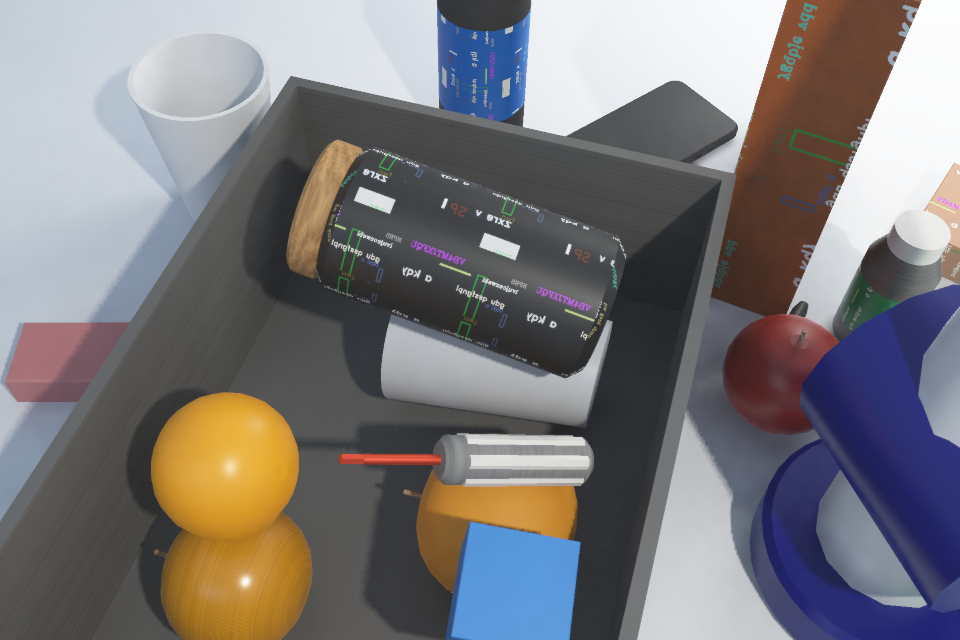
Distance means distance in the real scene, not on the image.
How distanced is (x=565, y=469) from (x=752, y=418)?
0.499ft

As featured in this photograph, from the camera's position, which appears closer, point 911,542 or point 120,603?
point 911,542

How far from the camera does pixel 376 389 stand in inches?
23.17

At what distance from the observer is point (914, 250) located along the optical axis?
543 millimetres

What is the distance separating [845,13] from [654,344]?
228 millimetres

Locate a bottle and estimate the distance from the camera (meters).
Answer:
(894, 269), 0.557 meters

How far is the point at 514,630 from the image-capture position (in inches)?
15.58

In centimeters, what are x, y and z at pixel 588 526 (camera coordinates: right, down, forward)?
(5.9, 11.2, 53.8)

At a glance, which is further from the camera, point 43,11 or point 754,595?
point 43,11

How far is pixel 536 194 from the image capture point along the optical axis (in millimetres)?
584

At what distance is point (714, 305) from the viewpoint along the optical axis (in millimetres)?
634

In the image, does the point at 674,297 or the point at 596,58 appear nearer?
the point at 674,297

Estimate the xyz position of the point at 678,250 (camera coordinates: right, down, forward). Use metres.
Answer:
(0.117, -0.041, 0.585)

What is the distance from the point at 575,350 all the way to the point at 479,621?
0.429ft

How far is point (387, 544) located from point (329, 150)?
21.0 centimetres

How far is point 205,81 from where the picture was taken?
0.640m

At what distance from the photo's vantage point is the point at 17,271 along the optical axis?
0.642 meters

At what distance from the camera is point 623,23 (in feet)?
2.650

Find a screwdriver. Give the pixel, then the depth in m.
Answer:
(498,460), 0.436 m
